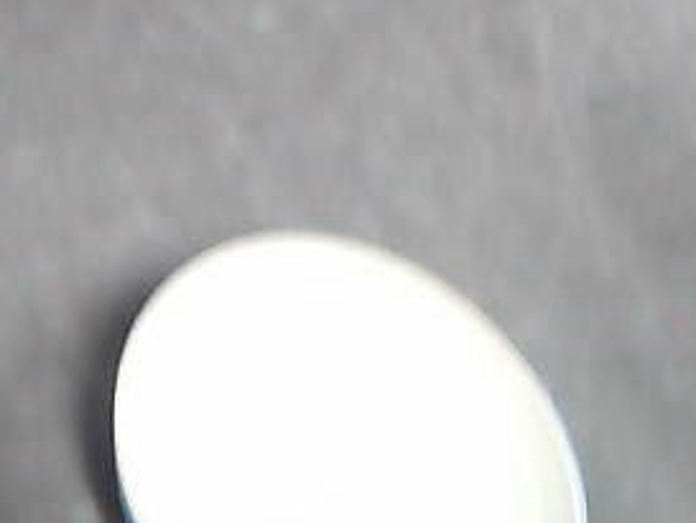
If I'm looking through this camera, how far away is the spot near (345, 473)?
18.7 inches

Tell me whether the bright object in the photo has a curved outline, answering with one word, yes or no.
Yes

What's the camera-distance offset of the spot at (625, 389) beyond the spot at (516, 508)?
2.9 inches

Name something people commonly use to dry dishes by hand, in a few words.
A tea towel

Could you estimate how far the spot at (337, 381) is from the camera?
19.7 inches

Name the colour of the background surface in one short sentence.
The background surface is grey.

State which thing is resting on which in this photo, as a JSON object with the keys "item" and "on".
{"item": "rounded white object", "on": "grey surface"}

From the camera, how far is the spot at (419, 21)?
26.4 inches

